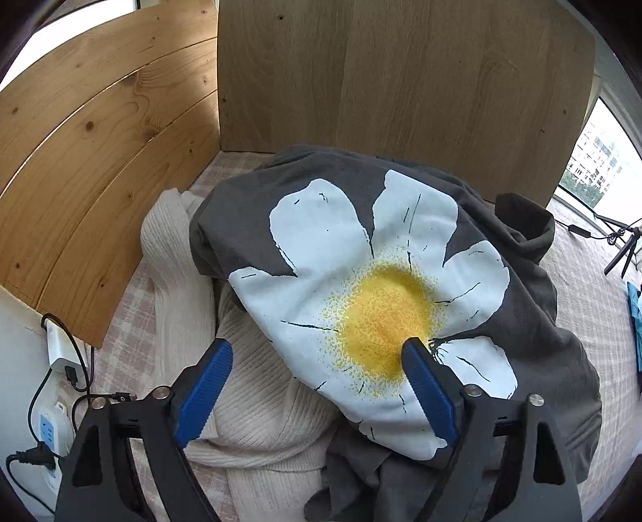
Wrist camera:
**How far away does the spot at x=450, y=429 sit from the point where this was shot?**
The image puts the spot at x=450, y=429 at a depth of 5.5 centimetres.

**How far away does the spot at x=444, y=95 sit from the point where this was shot?**
The image puts the spot at x=444, y=95 at a depth of 20.2 centimetres.

**How far away does the spot at x=224, y=259 sit from the point where this was shot?**
The image puts the spot at x=224, y=259 at a depth of 10.9 centimetres.

**How far away does the spot at x=233, y=247 sit from the point where this was shot?**
The image puts the spot at x=233, y=247 at a depth of 10.9 centimetres.

